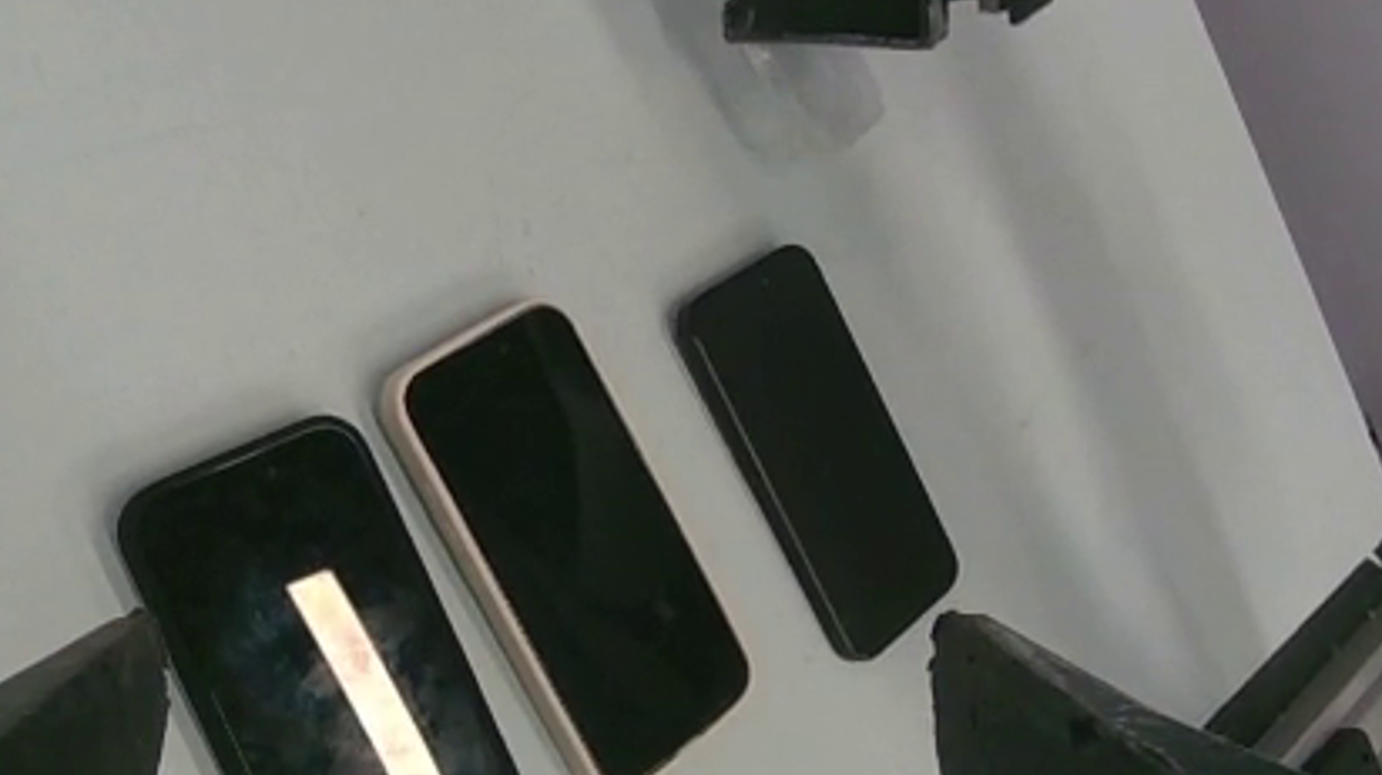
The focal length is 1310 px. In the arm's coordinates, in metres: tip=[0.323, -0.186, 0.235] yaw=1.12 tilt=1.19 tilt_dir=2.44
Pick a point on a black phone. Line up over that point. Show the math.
Black phone: at (273, 565)
Spot straight below the gripper: (103, 737)
Offset right in the picture ≈ 0.040 m
Offset up in the picture ≈ 0.047 m
Picture right, in the arm's axes = (cos(yaw), sin(yaw)) = (cos(1.12), sin(1.12)) = (0.436, 0.900)
Picture up, in the arm's axes = (-sin(yaw), cos(yaw)) = (-0.900, 0.436)
Move = offset right * picture right + offset up * picture up = 0.040 * (0.436, 0.900) + 0.047 * (-0.900, 0.436) = (-0.025, 0.056) m
New position = tip + move = (0.323, -0.186) + (-0.025, 0.056) = (0.298, -0.130) m
Distance to move = sqrt((-0.025)^2 + 0.056^2) = 0.061 m
Lined up to begin with (within 0.02 m)? 0.061 >= 0.02, so no
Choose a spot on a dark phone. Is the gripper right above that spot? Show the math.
Dark phone: at (571, 545)
Spot straight below the gripper: (103, 737)
Offset right in the picture ≈ 0.135 m
Offset up in the picture ≈ 0.061 m
Picture right, in the arm's axes = (cos(yaw), sin(yaw)) = (cos(1.12), sin(1.12)) = (0.436, 0.900)
Picture up, in the arm's axes = (-sin(yaw), cos(yaw)) = (-0.900, 0.436)
Move = offset right * picture right + offset up * picture up = 0.135 * (0.436, 0.900) + 0.061 * (-0.900, 0.436) = (0.004, 0.148) m
New position = tip + move = (0.323, -0.186) + (0.004, 0.148) = (0.327, -0.038) m
Distance to move = sqrt(0.004^2 + 0.148^2) = 0.148 m
Lined up (within 0.02 m)? 0.148 >= 0.02, so no
